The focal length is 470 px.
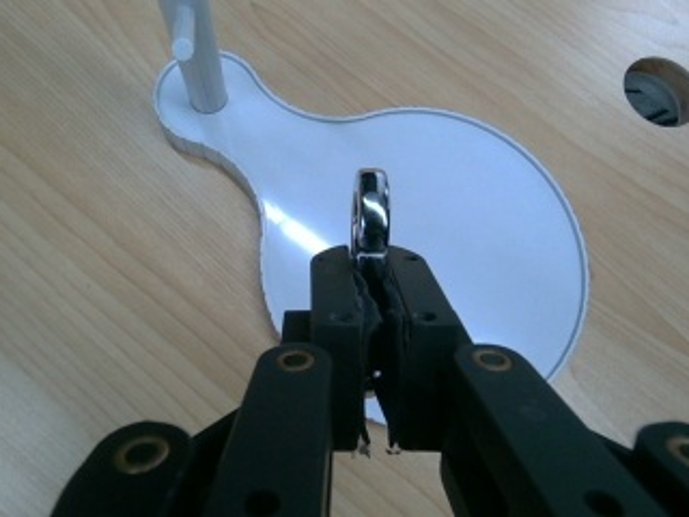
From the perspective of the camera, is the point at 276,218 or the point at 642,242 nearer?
the point at 276,218

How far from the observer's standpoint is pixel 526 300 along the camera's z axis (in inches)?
9.49

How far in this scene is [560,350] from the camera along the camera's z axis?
0.776 ft

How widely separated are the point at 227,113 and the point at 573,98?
8.19 inches

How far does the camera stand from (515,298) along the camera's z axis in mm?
241

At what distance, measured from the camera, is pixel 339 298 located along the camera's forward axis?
8.7cm

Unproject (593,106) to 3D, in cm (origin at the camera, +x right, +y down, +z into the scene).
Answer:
(15.1, -9.3, 29.0)

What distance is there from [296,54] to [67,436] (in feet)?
0.78

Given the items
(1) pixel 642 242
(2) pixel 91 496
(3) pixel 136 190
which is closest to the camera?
(2) pixel 91 496

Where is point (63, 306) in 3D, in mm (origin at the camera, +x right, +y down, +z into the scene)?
(-140, 24, 226)

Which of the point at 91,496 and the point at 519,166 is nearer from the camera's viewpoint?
the point at 91,496

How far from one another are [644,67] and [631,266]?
139mm

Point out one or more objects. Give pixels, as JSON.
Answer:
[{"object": "shiny metal ring", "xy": [369, 212]}]

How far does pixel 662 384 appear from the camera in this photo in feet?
0.83

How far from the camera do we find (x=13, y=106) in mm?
249

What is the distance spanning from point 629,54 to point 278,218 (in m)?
0.25

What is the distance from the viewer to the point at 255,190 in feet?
0.78

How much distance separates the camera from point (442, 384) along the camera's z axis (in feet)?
0.26
